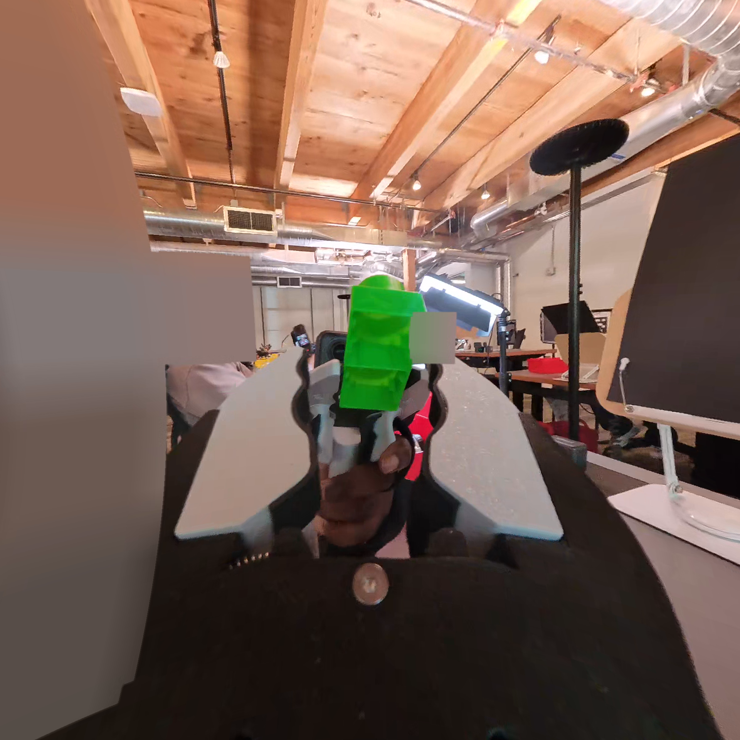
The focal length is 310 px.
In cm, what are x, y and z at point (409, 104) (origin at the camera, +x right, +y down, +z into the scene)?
(41.7, -277.2, 324.3)

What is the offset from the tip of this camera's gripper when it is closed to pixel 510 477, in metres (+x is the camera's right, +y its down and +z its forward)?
(0.033, 0.033, -0.072)

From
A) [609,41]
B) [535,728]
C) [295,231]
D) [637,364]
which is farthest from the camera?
[295,231]

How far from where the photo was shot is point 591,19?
7.999 ft

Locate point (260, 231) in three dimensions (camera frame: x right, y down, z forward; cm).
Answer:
(-157.4, -199.6, 447.2)

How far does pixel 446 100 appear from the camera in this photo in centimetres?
272.6

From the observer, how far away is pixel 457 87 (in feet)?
8.479

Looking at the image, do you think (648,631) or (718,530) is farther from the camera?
(718,530)

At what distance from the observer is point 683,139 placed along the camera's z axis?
3.626 metres

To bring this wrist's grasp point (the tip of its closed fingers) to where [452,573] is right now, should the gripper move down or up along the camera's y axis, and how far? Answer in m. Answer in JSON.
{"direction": "down", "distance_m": 0.042}

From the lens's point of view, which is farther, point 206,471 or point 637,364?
point 637,364

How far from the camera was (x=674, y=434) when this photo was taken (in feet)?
7.272

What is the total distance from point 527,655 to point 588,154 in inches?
84.04

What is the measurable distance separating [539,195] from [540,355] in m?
2.131

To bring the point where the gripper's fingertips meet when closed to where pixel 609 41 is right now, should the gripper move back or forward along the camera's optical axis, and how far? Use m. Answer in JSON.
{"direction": "forward", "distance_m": 2.420}

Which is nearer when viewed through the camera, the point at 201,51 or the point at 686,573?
the point at 686,573

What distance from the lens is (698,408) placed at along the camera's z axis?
0.440 metres

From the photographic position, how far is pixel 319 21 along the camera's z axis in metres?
2.018

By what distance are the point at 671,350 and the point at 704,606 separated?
13.54 inches

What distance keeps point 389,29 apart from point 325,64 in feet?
2.032

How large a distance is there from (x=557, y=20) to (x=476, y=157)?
5.680ft

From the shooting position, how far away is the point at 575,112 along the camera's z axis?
2.907 metres

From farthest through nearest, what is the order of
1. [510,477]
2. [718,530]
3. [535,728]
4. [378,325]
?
[718,530], [378,325], [510,477], [535,728]

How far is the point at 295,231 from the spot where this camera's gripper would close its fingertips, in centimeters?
514.3

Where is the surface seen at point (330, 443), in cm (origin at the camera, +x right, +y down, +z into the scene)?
(-2.7, 5.0, 21.4)

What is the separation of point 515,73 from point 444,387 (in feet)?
13.630

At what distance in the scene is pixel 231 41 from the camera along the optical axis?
2525mm
